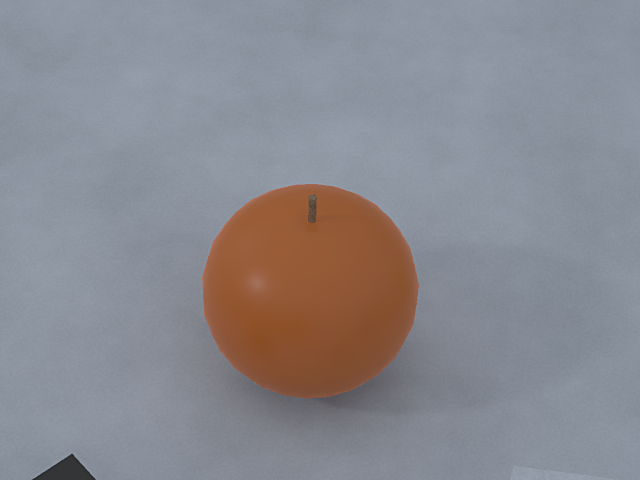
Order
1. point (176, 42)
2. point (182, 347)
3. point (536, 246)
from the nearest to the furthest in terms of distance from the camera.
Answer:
point (182, 347), point (536, 246), point (176, 42)

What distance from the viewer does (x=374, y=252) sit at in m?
0.44

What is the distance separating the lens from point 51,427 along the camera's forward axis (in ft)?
1.51

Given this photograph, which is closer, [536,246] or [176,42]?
[536,246]

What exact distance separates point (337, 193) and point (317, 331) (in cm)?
4.9

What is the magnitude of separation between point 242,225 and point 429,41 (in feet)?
0.64

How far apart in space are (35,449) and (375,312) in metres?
0.12

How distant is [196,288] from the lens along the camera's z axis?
50.4 centimetres

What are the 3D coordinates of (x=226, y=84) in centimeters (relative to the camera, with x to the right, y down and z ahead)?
(-3.9, -6.5, 58.3)

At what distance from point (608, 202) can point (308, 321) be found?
0.17 metres

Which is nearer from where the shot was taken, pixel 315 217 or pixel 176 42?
pixel 315 217

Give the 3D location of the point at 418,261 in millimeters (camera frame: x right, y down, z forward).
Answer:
(36, 8, 516)

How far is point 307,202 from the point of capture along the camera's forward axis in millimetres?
444

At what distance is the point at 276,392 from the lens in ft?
1.50

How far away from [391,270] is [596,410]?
0.09 meters

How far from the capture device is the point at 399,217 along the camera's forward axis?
0.53 metres

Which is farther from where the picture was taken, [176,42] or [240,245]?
[176,42]

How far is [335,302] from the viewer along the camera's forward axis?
427 millimetres

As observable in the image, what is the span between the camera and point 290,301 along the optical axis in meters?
0.43

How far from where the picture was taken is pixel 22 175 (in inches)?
21.36

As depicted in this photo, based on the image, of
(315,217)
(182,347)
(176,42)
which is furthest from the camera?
(176,42)

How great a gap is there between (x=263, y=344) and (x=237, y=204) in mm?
112

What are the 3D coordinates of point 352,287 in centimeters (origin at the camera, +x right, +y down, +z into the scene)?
(1.0, 1.5, 42.9)
